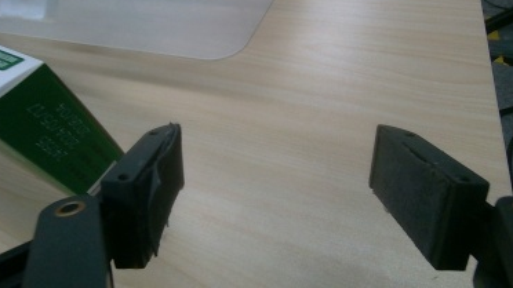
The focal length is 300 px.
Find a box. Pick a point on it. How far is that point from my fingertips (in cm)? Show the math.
Where the fingertips would meet: at (272, 139), depth ~ 11.2 cm
Box: at (14, 98), depth ~ 10.2 cm
Forward = object depth - fingertip depth = 10.2 - 11.2 = -1.0 cm
Right of the fingertips ~ -8.9 cm
Down from the fingertips ~ -1.5 cm
Straight-line distance = sqrt(forward**2 + right**2 + down**2) = sqrt((-1.0)**2 + (-8.9)**2 + (-1.5)**2) = 9.1 cm
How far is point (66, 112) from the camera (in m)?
0.12
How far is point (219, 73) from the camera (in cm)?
23.5
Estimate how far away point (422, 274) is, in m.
0.13
